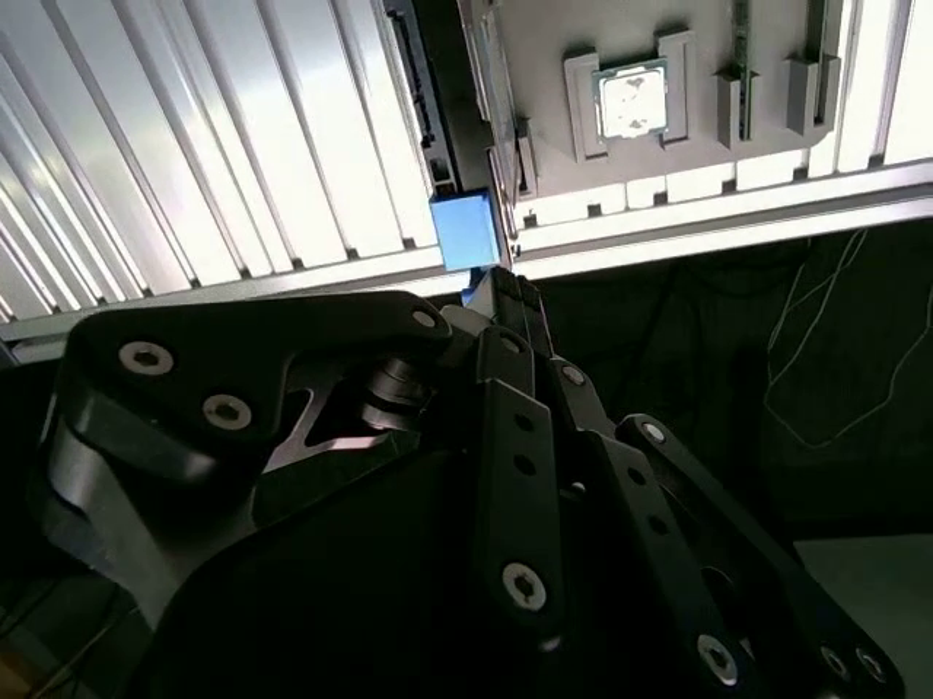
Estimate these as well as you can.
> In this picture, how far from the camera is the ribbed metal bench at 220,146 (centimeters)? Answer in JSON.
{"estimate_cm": 34.9}
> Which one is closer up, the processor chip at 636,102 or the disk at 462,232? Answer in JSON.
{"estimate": "disk"}
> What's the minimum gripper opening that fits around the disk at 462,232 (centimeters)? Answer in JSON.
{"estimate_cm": 2.0}
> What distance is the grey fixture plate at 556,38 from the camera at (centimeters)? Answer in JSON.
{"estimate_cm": 29.6}
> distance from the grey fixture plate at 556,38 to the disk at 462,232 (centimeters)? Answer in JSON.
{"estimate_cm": 16.1}
